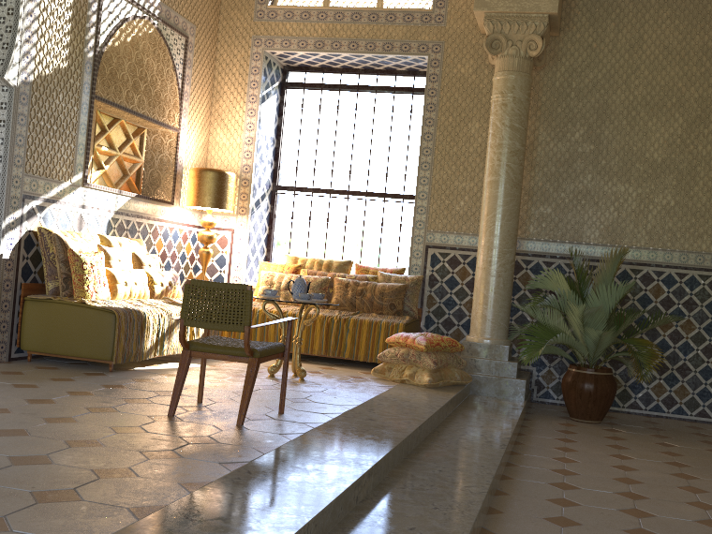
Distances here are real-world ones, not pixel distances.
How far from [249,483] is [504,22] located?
8.86 meters

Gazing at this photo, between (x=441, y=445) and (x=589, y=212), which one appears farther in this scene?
(x=589, y=212)

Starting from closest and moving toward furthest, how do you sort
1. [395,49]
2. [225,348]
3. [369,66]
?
[225,348] → [395,49] → [369,66]

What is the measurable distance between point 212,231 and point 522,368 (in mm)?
5365

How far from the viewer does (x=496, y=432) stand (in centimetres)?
887

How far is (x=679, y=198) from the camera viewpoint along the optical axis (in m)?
12.3

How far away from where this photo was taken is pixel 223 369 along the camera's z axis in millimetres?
10685

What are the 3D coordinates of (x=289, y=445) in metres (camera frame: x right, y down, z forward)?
(-0.51, 1.40, 6.48)

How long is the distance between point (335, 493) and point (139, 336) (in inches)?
209

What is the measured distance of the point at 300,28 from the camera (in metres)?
13.9

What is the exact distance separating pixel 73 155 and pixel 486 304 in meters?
5.99

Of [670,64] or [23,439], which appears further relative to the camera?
[670,64]

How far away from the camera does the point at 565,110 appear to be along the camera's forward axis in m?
12.8

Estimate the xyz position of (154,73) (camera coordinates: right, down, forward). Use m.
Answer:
(-2.95, -2.83, 12.37)

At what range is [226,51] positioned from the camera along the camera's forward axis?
46.8 ft

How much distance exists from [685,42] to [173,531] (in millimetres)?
11112

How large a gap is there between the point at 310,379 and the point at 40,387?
3.34m

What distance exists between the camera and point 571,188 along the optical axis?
12739 millimetres

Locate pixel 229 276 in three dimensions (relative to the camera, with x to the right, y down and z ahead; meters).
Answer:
(-2.14, 0.17, 14.14)

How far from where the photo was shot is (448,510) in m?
5.68

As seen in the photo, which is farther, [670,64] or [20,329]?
[670,64]

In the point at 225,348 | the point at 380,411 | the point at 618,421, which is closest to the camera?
the point at 225,348

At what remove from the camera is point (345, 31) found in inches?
541
